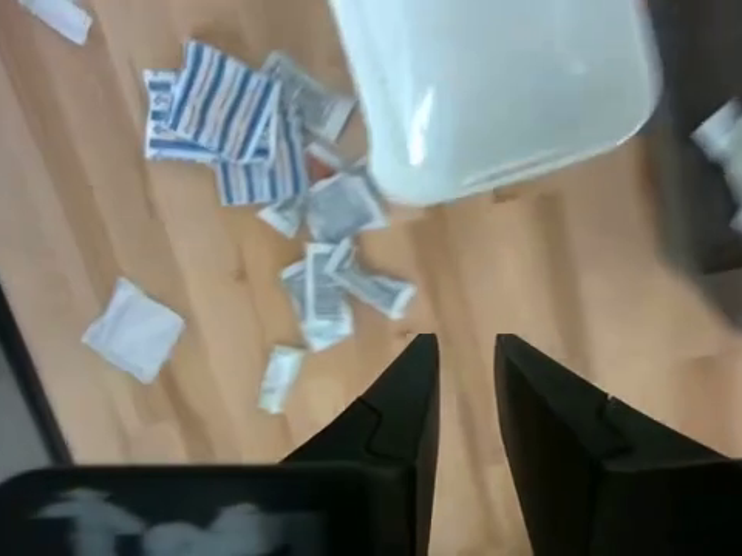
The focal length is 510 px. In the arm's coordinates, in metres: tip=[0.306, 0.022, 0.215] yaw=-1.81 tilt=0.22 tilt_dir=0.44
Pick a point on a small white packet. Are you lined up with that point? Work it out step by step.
Small white packet: at (285, 355)
Going straight down, the gripper lands at: (493, 239)
Error right in the picture: about -0.142 m
Error up in the picture: about -0.084 m
Picture right, in the arm's axes = (cos(yaw), sin(yaw)) = (cos(-1.81), sin(-1.81)) = (-0.237, -0.972)
Picture up, in the arm's axes = (-sin(yaw), cos(yaw)) = (0.972, -0.237)
Move = error right * picture right + error up * picture up = -0.142 * (-0.237, -0.972) + (-0.084) * (0.972, -0.237) = (-0.048, 0.158) m
Goal = tip + move = (0.306, 0.022) + (-0.048, 0.158) = (0.258, 0.180) m
Length of the move = sqrt((-0.048)^2 + 0.158^2) = 0.165 m
Lined up (within 0.02 m)? 0.165 >= 0.02, so no
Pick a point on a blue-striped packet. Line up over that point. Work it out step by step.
Blue-striped packet: at (226, 98)
Going straight down, the gripper lands at: (493, 239)
Error right in the picture: about -0.166 m
Error up in the picture: about 0.087 m
Picture right, in the arm's axes = (cos(yaw), sin(yaw)) = (cos(-1.81), sin(-1.81)) = (-0.237, -0.972)
Picture up, in the arm's axes = (-sin(yaw), cos(yaw)) = (0.972, -0.237)
Move = error right * picture right + error up * picture up = -0.166 * (-0.237, -0.972) + 0.087 * (0.972, -0.237) = (0.124, 0.141) m
Goal = tip + move = (0.306, 0.022) + (0.124, 0.141) = (0.430, 0.163) m
Length of the move = sqrt(0.124^2 + 0.141^2) = 0.188 m
Lined up before moving (within 0.02 m)? 0.188 >= 0.02, so no
